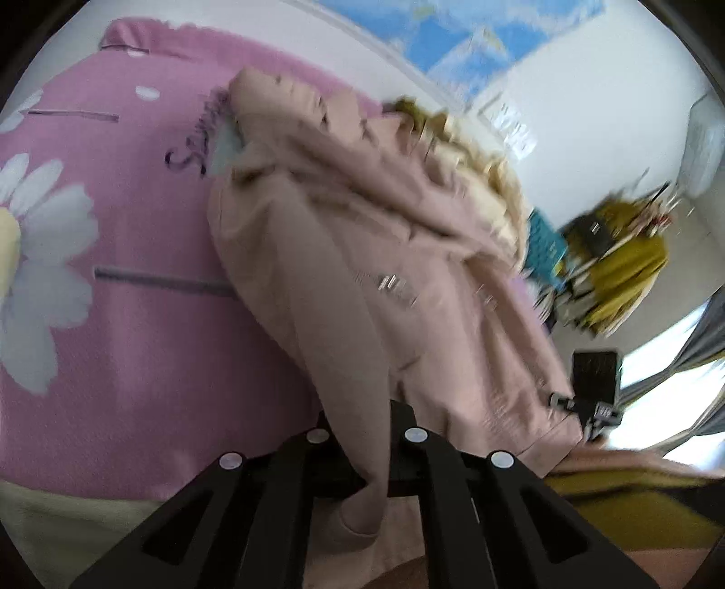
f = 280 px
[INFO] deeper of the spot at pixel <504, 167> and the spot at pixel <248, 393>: spot at pixel <504, 167>
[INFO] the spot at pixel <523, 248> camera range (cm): 54
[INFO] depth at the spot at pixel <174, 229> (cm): 14
